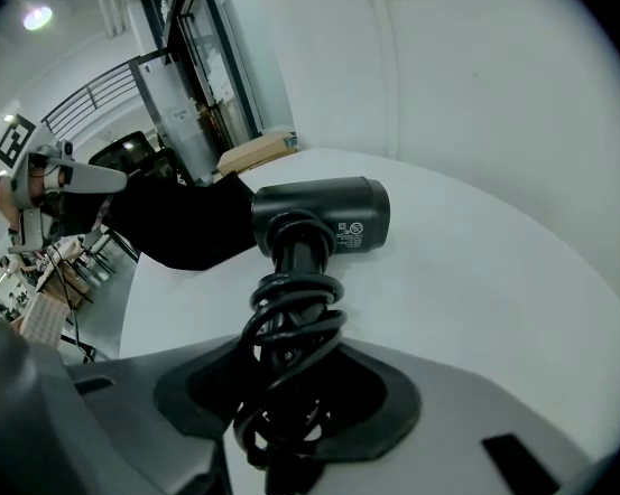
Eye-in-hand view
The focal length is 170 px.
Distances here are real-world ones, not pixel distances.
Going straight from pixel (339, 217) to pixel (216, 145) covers 308 centimeters.
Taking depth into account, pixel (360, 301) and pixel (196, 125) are 316 centimeters apart.
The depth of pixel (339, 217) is 13 centimeters.
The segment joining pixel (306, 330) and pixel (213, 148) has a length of 322 centimeters.
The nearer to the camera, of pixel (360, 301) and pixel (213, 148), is pixel (360, 301).
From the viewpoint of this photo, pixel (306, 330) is 8 centimeters away.
